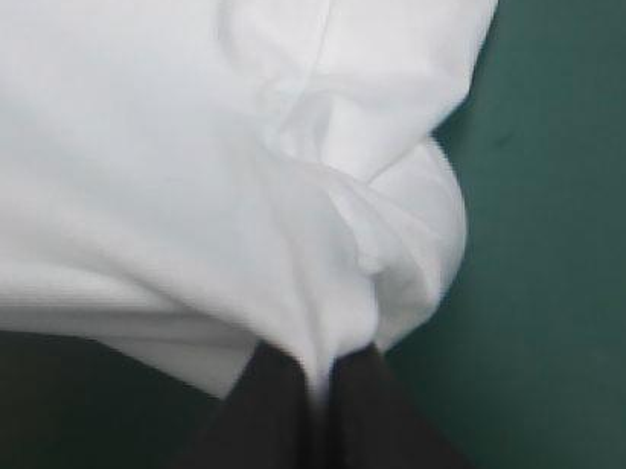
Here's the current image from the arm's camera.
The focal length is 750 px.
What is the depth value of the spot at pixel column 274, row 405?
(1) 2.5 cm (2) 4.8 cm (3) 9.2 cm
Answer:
3
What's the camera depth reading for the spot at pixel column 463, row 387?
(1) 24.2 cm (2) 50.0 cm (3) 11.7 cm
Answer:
1
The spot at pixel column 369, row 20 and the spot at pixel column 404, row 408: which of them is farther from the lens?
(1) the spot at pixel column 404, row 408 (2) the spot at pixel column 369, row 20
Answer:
2
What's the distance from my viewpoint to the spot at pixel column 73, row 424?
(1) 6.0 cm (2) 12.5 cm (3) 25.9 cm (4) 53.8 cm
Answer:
3
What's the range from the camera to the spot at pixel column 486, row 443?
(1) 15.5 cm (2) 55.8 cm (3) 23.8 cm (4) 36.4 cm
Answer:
3
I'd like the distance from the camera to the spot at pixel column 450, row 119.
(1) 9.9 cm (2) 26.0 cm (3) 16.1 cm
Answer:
2
